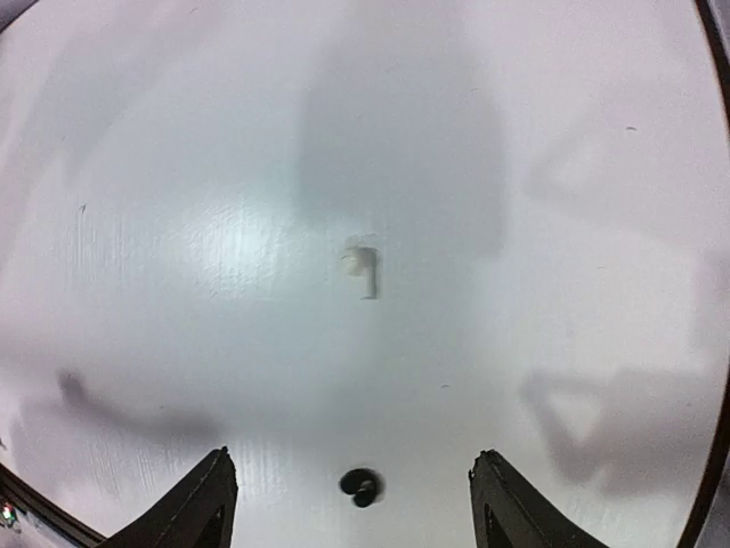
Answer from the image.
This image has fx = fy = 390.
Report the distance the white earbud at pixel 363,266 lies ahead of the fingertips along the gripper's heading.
148 millimetres
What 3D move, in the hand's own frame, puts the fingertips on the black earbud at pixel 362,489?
4 millimetres right, 136 millimetres down and 84 millimetres forward
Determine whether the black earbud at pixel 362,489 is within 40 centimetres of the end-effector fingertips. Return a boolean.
True
